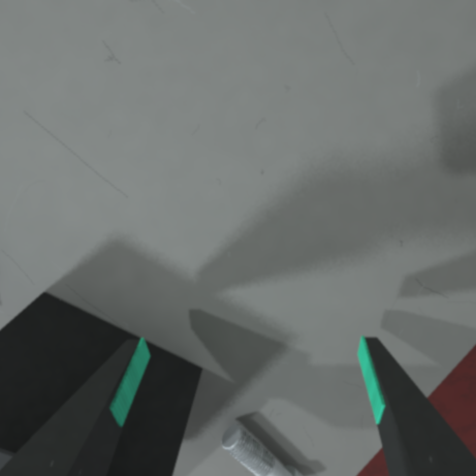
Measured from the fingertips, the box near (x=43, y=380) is 3.6 in away.
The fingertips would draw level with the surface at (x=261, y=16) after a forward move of 1.6 in.
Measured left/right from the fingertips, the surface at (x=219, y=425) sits 1.2 in to the left.
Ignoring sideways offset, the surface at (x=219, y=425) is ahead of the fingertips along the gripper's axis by 0.8 in.
